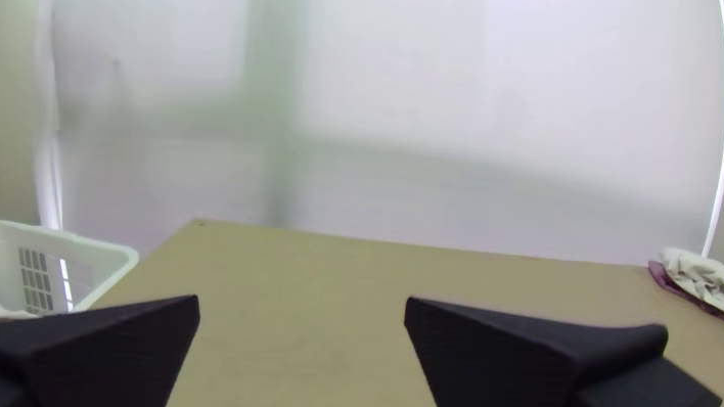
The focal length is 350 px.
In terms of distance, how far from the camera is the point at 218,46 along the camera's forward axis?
53.3 centimetres

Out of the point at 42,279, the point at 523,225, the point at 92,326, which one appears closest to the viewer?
the point at 92,326

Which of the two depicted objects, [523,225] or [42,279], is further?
[523,225]

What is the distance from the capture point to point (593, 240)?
0.700m

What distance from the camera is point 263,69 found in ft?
1.830

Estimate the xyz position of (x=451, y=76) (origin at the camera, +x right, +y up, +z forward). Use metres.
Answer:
(0.165, 0.224, 0.587)

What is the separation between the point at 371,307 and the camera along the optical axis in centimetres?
37.5

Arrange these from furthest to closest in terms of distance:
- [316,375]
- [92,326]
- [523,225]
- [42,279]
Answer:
[523,225] > [42,279] > [316,375] > [92,326]

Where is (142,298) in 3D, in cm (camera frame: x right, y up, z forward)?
(-22.5, -9.9, 30.6)

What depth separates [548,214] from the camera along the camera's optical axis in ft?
2.203

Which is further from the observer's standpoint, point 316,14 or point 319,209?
point 319,209

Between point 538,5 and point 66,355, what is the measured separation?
0.775 meters

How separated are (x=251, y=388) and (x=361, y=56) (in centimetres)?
52.3

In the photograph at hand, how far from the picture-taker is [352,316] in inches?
13.89

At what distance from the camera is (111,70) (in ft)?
1.674

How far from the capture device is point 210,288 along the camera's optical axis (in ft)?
1.158

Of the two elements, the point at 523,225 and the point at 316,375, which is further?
the point at 523,225

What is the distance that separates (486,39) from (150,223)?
0.732 metres

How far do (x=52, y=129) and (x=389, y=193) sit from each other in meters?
0.715

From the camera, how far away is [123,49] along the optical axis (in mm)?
503

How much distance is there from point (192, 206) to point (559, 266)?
0.688 meters

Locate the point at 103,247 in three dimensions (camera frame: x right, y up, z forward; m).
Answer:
(-0.370, -0.063, 0.409)

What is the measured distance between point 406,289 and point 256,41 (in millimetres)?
463
